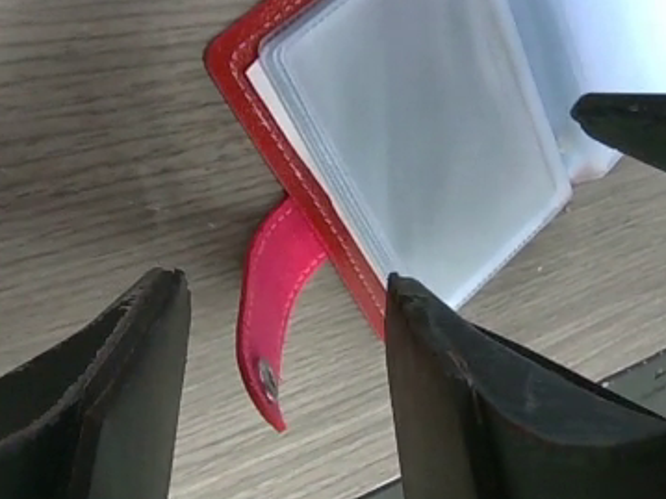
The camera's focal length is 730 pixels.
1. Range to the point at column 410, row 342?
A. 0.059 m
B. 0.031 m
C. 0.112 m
C. 0.112 m
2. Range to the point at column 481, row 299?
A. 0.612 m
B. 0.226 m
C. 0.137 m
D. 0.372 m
B. 0.226 m
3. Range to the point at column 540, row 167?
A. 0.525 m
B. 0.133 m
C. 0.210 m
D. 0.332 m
C. 0.210 m
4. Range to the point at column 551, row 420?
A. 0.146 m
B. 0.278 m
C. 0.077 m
C. 0.077 m
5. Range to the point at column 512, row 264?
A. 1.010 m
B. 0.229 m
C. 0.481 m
B. 0.229 m
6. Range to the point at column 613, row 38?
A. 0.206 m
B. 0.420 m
A. 0.206 m
